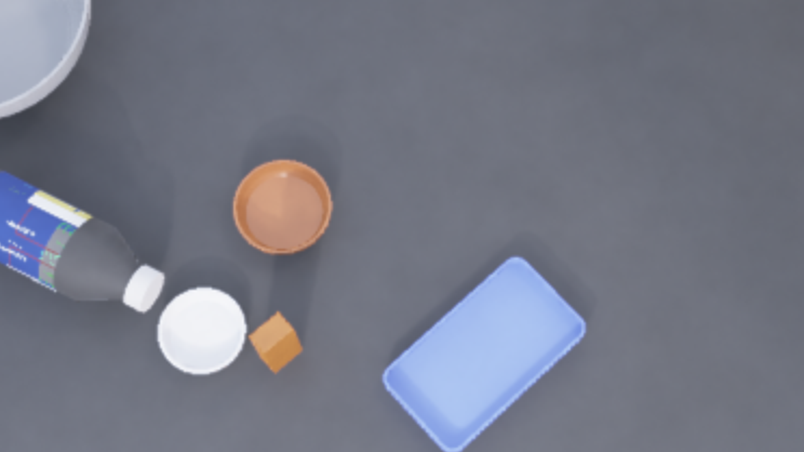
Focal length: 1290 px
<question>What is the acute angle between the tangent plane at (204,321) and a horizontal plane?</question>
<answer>0 deg</answer>
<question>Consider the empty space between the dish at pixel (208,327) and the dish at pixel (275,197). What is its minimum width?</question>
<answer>4.0 centimetres</answer>
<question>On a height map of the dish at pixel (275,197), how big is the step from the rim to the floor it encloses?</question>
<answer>1.4 centimetres</answer>
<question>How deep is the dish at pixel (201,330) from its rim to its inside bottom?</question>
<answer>1.0 centimetres</answer>
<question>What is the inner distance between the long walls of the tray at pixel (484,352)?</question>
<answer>7.2 centimetres</answer>
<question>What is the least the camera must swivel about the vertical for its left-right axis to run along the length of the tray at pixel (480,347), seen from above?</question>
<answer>42 deg</answer>
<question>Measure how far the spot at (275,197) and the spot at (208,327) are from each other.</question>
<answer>10.7 centimetres</answer>
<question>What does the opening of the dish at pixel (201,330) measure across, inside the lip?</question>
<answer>5.7 centimetres</answer>
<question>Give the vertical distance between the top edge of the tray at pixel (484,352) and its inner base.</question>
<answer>1.0 centimetres</answer>
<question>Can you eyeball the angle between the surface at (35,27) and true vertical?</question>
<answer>90 deg</answer>
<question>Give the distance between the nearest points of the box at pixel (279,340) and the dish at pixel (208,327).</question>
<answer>1.3 centimetres</answer>
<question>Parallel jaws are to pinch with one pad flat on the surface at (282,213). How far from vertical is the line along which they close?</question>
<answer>0 deg</answer>
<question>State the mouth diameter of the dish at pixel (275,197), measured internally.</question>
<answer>6.7 centimetres</answer>
